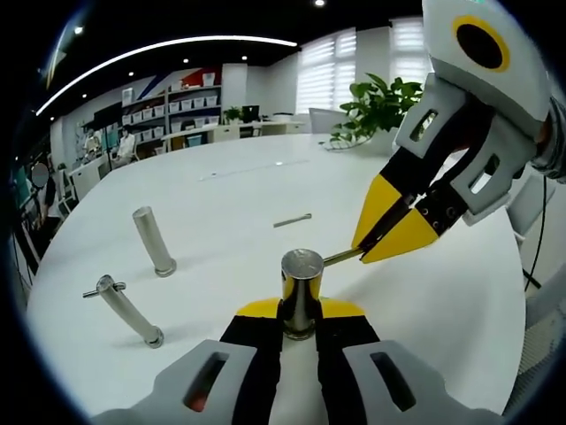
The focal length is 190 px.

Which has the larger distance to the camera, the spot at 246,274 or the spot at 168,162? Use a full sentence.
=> Of the spot at 246,274 and the spot at 168,162, the one farther from the camera is the spot at 168,162.
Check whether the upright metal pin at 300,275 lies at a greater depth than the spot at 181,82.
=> No.
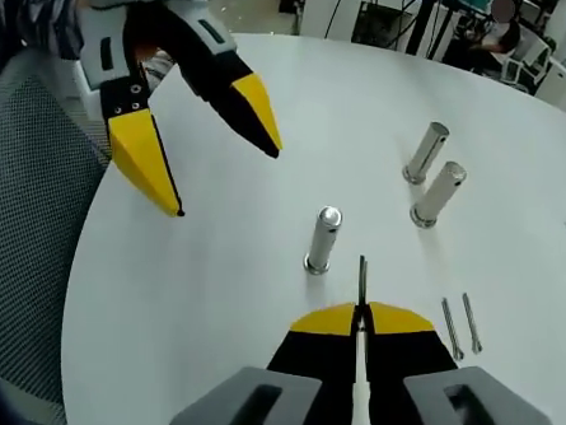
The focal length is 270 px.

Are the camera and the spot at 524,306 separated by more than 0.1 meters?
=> Yes.
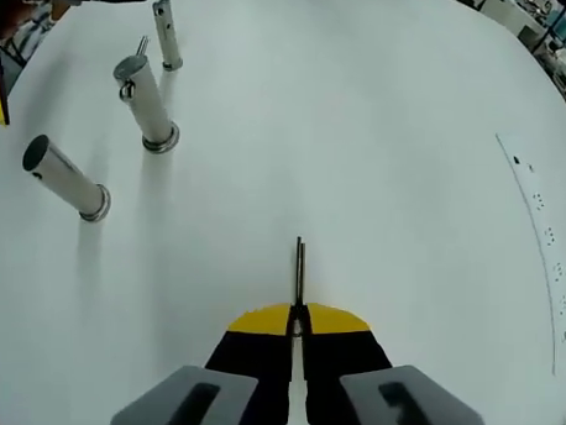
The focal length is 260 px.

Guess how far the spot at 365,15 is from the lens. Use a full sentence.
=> From the lens, the spot at 365,15 is about 0.25 meters away.
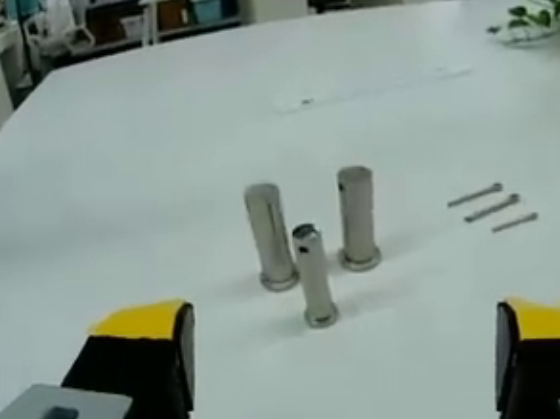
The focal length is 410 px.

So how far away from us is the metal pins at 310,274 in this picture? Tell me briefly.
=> The depth of the metal pins at 310,274 is 0.20 meters.
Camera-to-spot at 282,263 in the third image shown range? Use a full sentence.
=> The camera depth at the spot at 282,263 in the third image shown is 0.14 meters.
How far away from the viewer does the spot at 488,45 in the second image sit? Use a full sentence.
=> The depth of the spot at 488,45 in the second image is 1.36 meters.
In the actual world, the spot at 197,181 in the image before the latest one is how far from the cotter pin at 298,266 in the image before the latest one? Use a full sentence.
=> Between the spot at 197,181 in the image before the latest one and the cotter pin at 298,266 in the image before the latest one, the distance is 0.08 meters.
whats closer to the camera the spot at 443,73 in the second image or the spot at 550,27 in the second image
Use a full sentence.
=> Looking at the spot at 443,73 in the second image and the spot at 550,27 in the second image, the camera sits closer to the spot at 443,73 in the second image.
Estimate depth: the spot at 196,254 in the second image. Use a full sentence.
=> Relative to the camera, the spot at 196,254 in the second image sits at a depth of 0.20 meters.
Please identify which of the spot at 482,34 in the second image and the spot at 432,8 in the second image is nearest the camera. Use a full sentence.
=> Between the spot at 482,34 in the second image and the spot at 432,8 in the second image, the one more in the foreground is the spot at 432,8 in the second image.
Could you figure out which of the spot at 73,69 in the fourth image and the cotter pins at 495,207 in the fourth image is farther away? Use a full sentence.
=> Of the spot at 73,69 in the fourth image and the cotter pins at 495,207 in the fourth image, the one sitting further away is the spot at 73,69 in the fourth image.
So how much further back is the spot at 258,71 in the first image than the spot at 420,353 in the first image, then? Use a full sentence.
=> The front-to-back separation from the spot at 420,353 in the first image back to the spot at 258,71 in the first image is 4.07 meters.
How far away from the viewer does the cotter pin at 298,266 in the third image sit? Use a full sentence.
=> In camera coordinates, the cotter pin at 298,266 in the third image has a depth of 0.14 meters.
